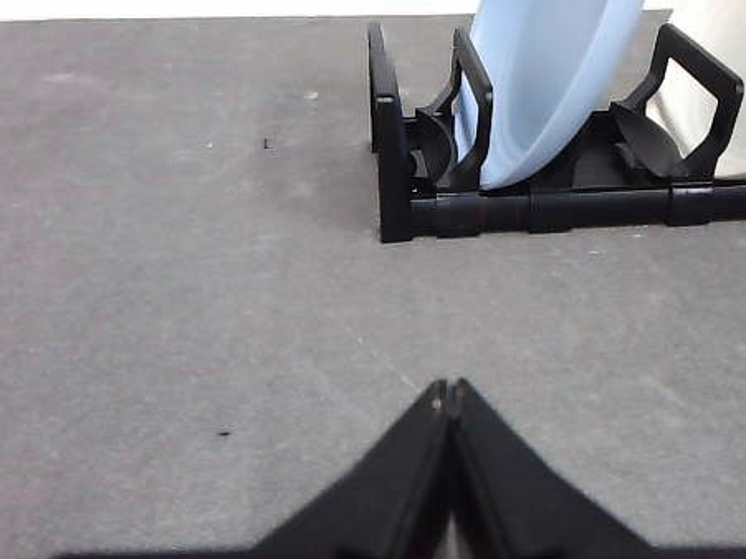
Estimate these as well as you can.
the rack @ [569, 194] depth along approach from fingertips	25.7 centimetres
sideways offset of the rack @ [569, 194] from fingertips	right: 6.2 centimetres
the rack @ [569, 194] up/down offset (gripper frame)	down: 3.5 centimetres
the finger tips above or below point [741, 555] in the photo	above
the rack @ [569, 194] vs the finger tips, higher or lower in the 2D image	higher
